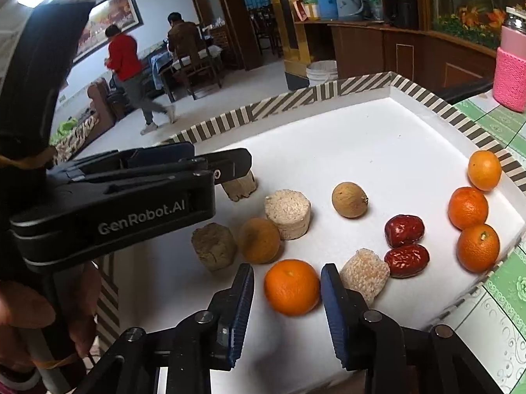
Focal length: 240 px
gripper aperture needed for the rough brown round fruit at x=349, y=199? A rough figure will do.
Around 2 centimetres.
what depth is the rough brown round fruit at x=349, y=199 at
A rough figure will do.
Around 15 centimetres.
